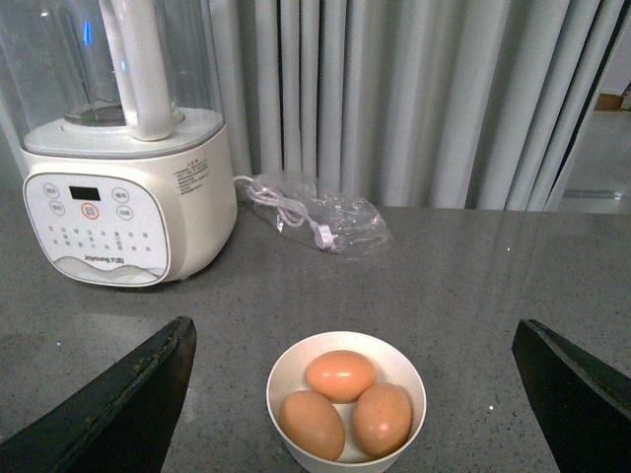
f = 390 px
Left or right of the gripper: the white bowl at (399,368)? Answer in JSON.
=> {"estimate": "right"}
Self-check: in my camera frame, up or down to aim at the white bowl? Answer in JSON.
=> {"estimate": "down"}
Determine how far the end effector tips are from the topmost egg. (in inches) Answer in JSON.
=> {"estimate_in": 8.8}
